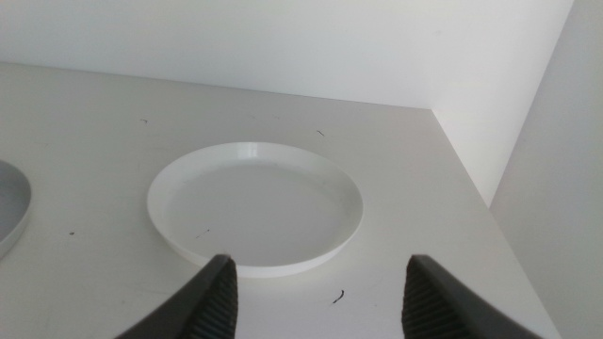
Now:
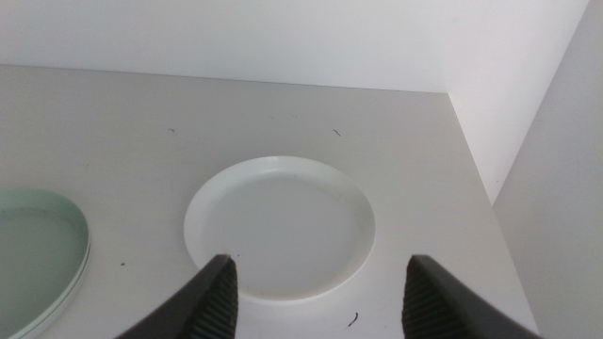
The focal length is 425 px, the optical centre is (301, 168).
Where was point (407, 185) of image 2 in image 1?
[395, 179]
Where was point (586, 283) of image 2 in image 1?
[584, 301]
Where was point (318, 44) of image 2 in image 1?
[303, 52]
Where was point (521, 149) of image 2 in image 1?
[505, 173]
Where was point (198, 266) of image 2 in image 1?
[160, 233]
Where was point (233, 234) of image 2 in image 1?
[203, 211]
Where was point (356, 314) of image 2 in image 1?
[342, 291]
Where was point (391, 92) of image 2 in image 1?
[375, 106]
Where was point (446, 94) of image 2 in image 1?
[429, 110]
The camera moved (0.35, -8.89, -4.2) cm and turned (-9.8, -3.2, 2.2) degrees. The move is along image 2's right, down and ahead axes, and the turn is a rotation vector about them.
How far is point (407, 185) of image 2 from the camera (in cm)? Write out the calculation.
Match in image 1: (395, 179)
Lens distortion: small
With the camera's turn undone = (395, 179) rotated by (9.8, 3.2, -2.2) degrees = (420, 101)
Disparity in y = 101 − 185 = -84 px
Pixels from centre = 101 − 168 = -67 px
Depth = (focal length × move down − pixels from centre × move ahead) / disparity = (425 × (-8.89) − (-67) × (-4.2)) / (-84) = (-3778.25 − 281.4) / (-84) = -4059.65 / (-84) = 48.3 cm
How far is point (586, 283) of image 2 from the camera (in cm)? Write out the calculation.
Match in image 1: (584, 301)
Lens distortion: small
With the camera's turn undone = (584, 301) rotated by (9.8, 3.2, -2.2) degrees = (612, 217)
Disparity in y = 217 − 283 = -66 px
Pixels from centre = 217 − 168 = 49 px
Depth = (focal length × move down − pixels from centre × move ahead) / disparity = (425 × (-8.89) − 49 × (-4.2)) / (-66) = (-3778.25 − (-205.8)) / (-66) = -3572.45 / (-66) = 54.1 cm
